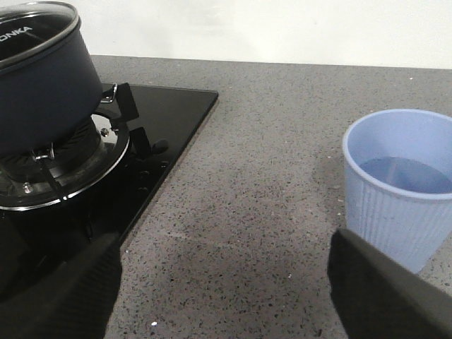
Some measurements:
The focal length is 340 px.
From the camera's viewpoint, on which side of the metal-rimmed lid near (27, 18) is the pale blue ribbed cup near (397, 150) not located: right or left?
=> Left
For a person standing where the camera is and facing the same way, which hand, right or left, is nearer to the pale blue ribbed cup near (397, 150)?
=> Right
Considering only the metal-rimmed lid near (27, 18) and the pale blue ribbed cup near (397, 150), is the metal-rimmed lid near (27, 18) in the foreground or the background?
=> The background
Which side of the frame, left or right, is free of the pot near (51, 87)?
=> Right
